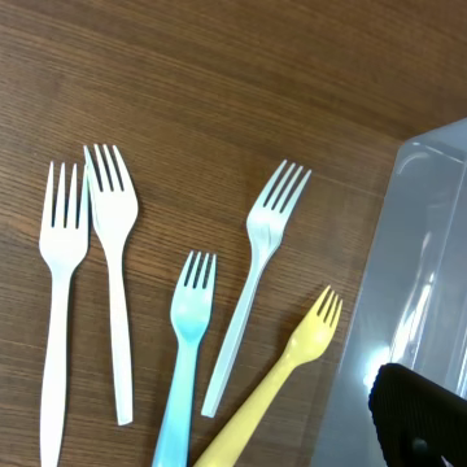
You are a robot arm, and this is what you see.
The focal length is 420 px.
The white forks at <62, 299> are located 160 mm from the end effector's fingertips.
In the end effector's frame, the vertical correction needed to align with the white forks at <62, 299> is 67 mm down.
